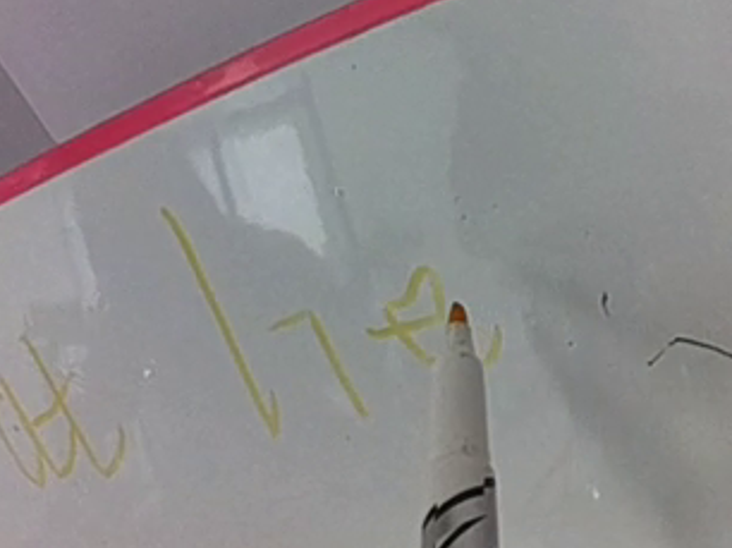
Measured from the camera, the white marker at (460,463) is eleven centimetres away.
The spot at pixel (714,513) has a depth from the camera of seventeen centimetres.
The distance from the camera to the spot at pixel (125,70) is seventy-seven centimetres.
